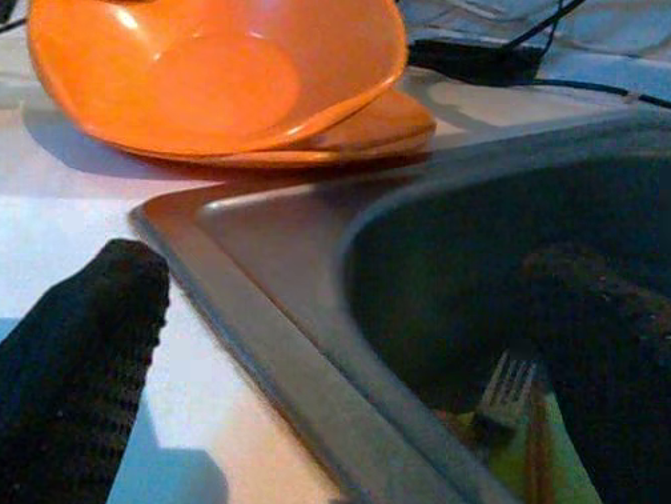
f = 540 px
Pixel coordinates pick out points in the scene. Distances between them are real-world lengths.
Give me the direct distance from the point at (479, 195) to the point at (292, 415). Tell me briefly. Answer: ~187 mm
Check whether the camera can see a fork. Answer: Yes
